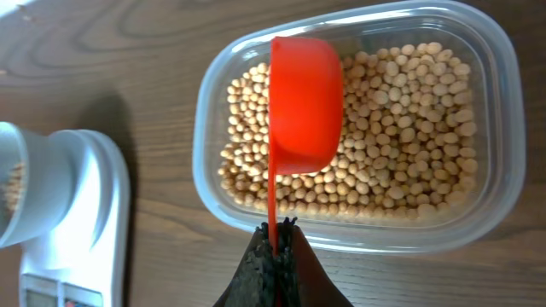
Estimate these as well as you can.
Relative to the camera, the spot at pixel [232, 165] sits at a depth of 6.8 inches.
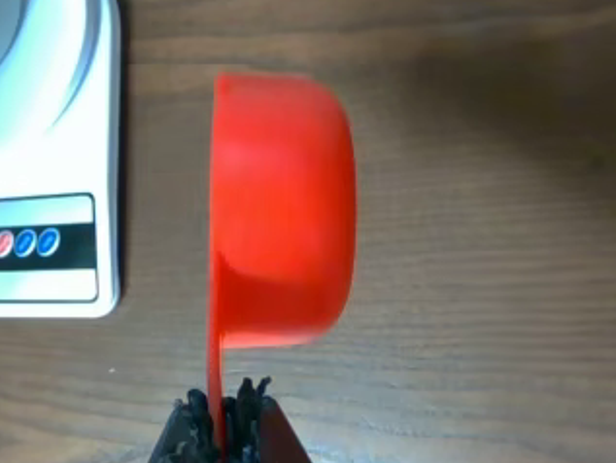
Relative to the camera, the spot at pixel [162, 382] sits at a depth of 12.1 inches.
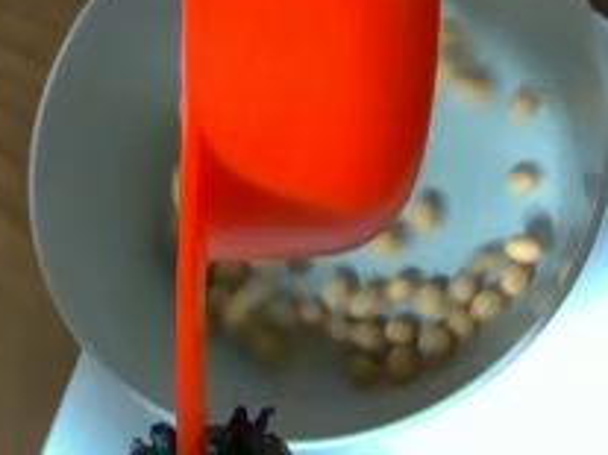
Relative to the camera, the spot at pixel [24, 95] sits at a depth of 12.5 inches.
